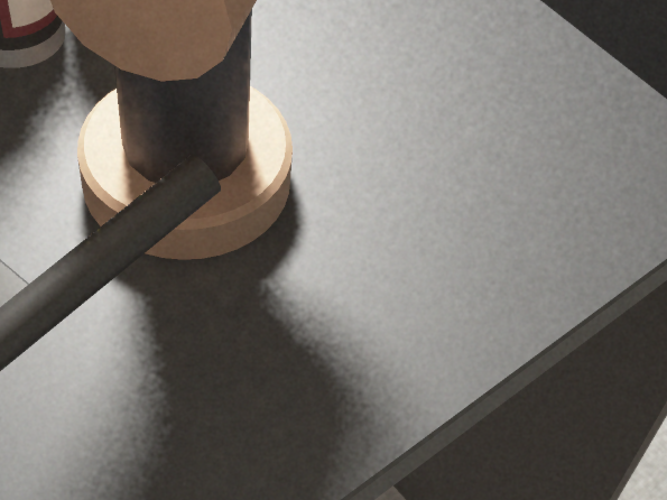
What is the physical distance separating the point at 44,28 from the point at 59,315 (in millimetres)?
275

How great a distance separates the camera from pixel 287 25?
0.805m

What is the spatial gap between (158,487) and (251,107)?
232mm

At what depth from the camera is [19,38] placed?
74.6 centimetres

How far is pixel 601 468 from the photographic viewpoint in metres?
1.073

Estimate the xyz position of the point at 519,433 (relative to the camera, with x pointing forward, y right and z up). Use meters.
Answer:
(1.158, 0.177, -0.174)

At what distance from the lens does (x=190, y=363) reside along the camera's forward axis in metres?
0.643

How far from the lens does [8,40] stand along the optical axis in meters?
0.745

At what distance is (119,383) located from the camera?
633 mm

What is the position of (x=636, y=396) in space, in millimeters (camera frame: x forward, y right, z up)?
(978, 243, -118)

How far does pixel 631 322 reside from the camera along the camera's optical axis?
3.069 ft

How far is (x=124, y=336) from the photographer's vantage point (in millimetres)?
650

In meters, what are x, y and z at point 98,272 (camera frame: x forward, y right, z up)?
(0.542, -0.105, -0.010)

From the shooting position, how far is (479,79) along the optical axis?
78.8 cm
